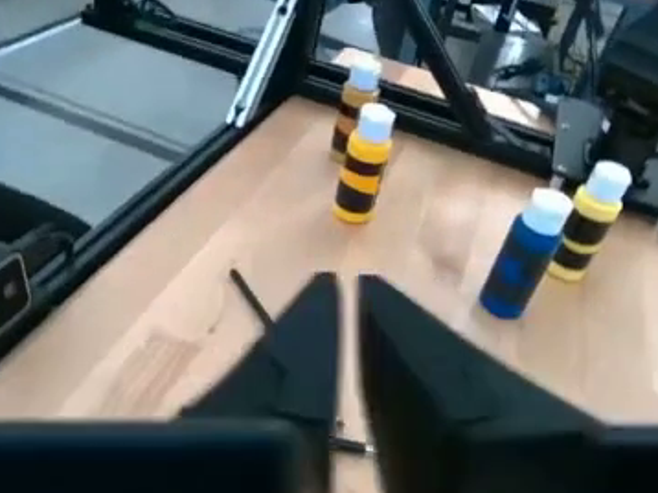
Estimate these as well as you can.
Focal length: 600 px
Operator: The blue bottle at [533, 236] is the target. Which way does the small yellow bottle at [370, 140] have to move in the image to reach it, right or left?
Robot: right
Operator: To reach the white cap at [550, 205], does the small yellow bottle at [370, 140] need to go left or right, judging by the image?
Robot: right
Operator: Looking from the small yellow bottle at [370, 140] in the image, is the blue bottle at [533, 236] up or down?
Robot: down
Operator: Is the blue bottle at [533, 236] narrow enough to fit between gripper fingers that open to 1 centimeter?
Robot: No.
